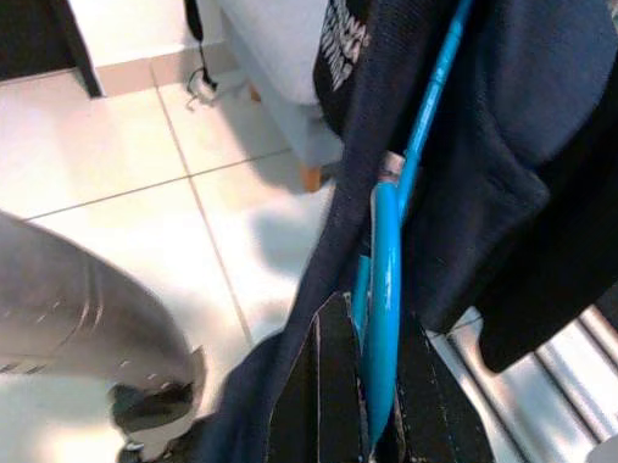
### Depth reading at the spot at column 533, row 451? Answer in a sentence.
It's 781 millimeters away.

### The spot at column 318, row 325 vs the spot at column 198, row 182: is the first one farther from the camera?
No

### Range to the spot at column 243, row 31? Answer in a sentence.
It's 952 millimeters away.

### Which is nearer to the camera, would you say: the spot at column 276, row 422 or the spot at column 582, row 416? Answer in a sentence.
The spot at column 276, row 422 is in front.

### In this picture, how far from the camera is the spot at column 321, row 317? Answer in a sentence.
Its depth is about 88 millimeters.

### Estimate the real-world distance between the spot at column 276, row 422 and the spot at column 198, row 182. Answer in a sentence.
It's about 1081 millimeters.

### Distance between the spot at column 243, row 31 and the spot at column 321, row 317 please
Tell me briefly.
Close to 962 millimeters.

